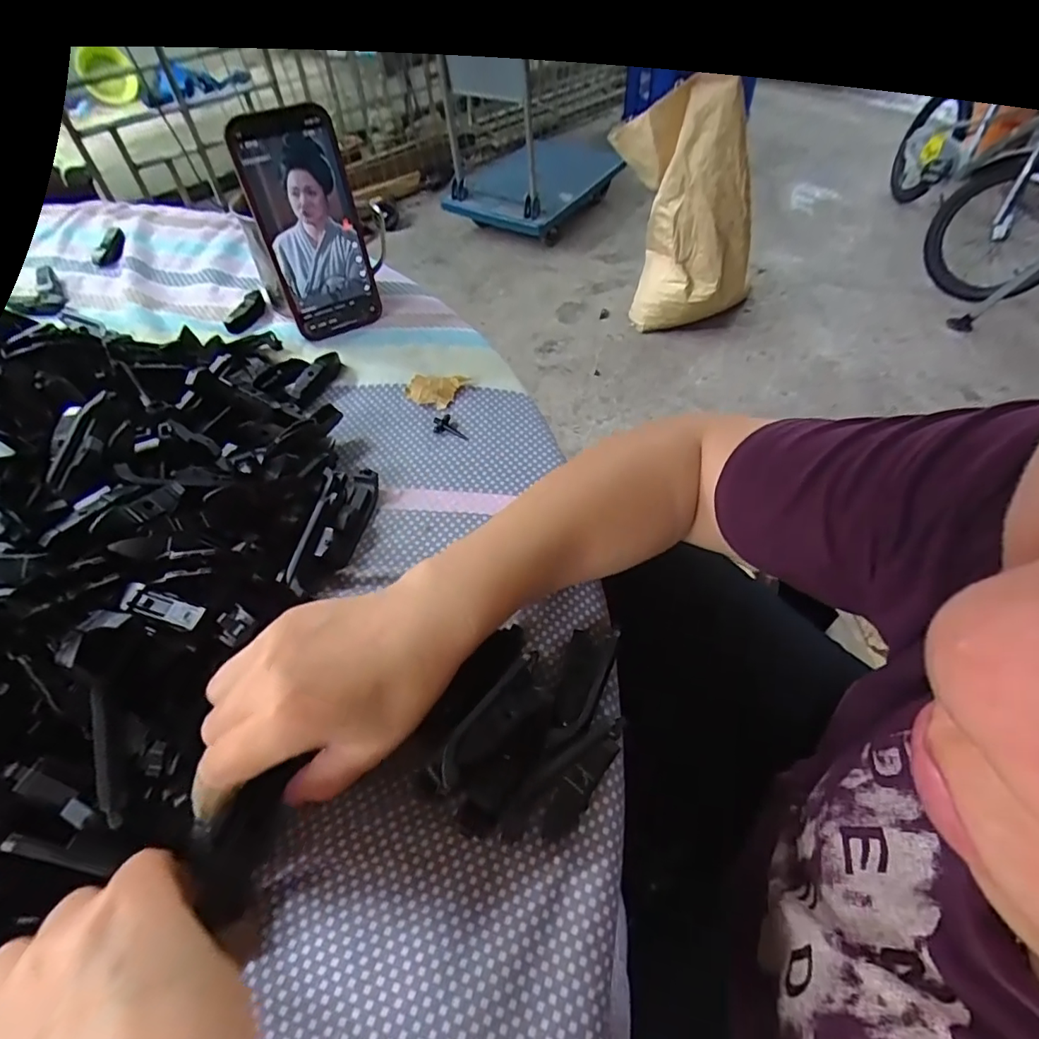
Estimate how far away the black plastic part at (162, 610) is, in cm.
25.5
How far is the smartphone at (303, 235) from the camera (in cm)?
43.2
